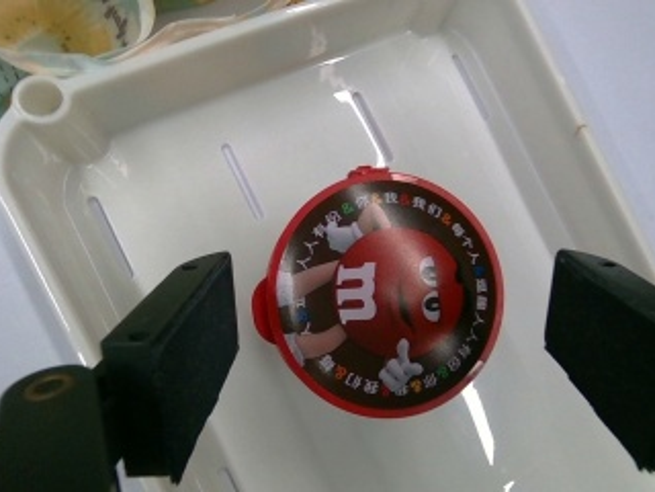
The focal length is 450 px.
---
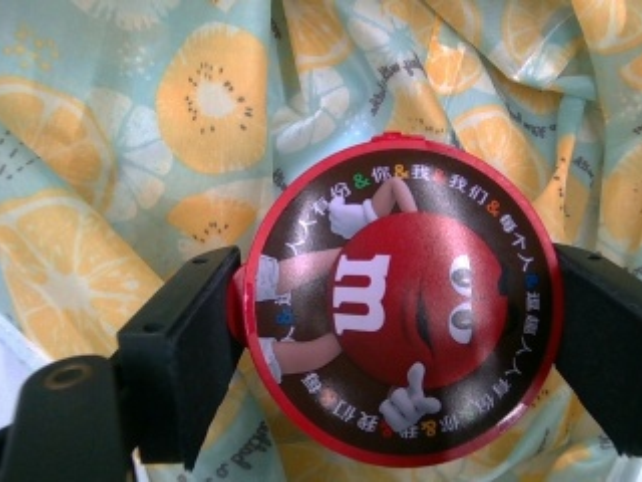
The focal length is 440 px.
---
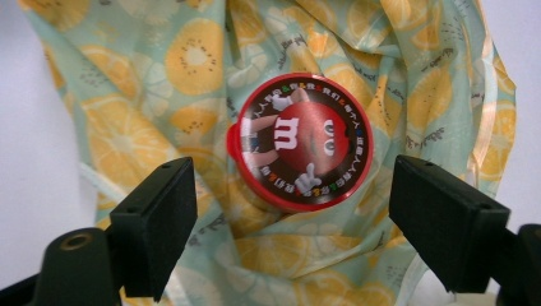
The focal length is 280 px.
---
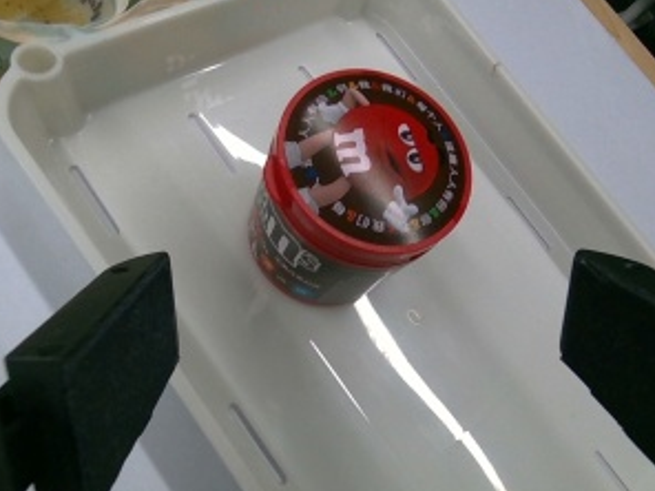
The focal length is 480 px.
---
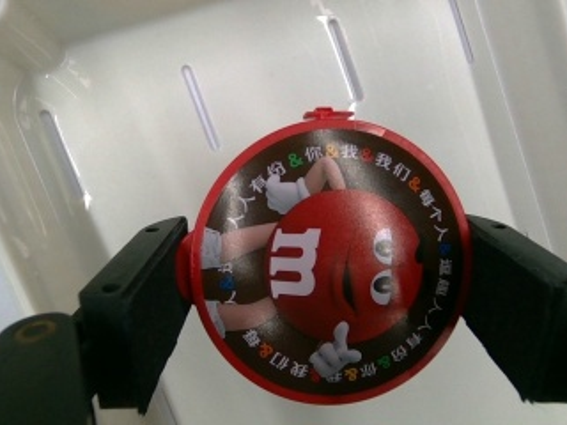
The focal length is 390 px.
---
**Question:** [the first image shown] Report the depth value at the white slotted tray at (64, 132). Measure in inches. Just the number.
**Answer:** 6.1

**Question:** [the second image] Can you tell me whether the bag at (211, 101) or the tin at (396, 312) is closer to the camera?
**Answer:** tin

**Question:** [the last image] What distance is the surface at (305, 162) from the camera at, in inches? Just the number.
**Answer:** 3.0

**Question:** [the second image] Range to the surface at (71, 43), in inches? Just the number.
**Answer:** 5.4

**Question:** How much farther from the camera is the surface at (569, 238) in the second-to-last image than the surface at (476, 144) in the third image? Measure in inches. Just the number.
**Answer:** 2.4

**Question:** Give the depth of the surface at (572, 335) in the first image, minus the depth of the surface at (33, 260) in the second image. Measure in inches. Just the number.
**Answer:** -1.0

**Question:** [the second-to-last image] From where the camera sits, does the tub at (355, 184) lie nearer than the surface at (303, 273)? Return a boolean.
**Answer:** True

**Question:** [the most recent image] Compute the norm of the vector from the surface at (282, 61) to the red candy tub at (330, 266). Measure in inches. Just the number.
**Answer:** 4.3

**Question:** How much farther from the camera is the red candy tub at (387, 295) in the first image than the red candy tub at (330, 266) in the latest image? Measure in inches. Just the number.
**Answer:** 1.5

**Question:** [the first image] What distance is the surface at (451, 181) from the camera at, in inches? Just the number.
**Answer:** 8.0

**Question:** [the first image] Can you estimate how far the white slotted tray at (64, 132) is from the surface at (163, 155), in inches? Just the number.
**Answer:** 1.5

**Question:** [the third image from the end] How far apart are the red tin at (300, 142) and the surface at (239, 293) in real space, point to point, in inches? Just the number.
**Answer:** 2.9

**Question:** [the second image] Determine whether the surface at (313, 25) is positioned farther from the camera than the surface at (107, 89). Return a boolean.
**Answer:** True

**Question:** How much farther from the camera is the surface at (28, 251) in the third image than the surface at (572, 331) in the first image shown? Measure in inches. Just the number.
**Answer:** 3.0

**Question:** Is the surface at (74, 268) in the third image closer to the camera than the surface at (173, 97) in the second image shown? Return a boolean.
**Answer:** True

